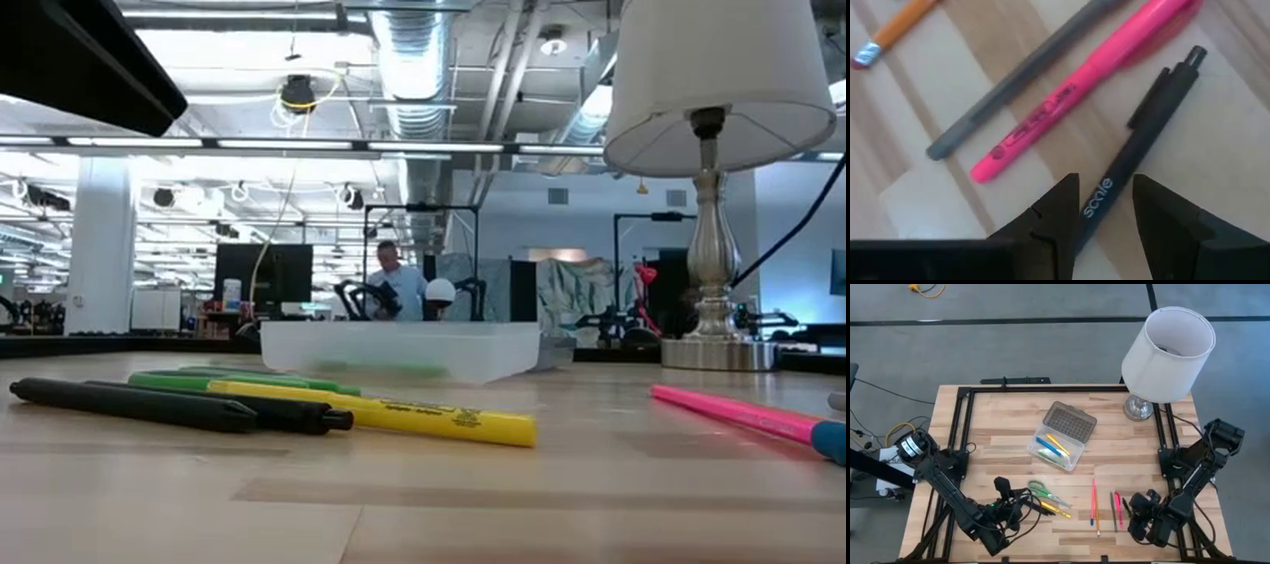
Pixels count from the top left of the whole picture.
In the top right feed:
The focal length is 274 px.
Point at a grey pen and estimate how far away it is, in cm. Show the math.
Pixel: (1021, 72)
Endpoints: (1025, 58), (1039, 74)
Size in pixels = sqrt((1039 - 1025)^2 + (74 - 58)^2) = 21 px
Real size: about 1.0 cm
Distance from the camera = focal length * real size / size in pixels = 274 * 1.0 / 21 = 13.0 cm
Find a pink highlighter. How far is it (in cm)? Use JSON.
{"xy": [1088, 90], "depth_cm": 12.1}
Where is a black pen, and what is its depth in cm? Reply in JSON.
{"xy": [1135, 166], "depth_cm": 11.3}
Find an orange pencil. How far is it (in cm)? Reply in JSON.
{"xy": [899, 26], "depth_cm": 14.2}
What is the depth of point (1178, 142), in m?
0.116
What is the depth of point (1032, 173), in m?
0.129
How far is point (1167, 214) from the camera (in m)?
0.072
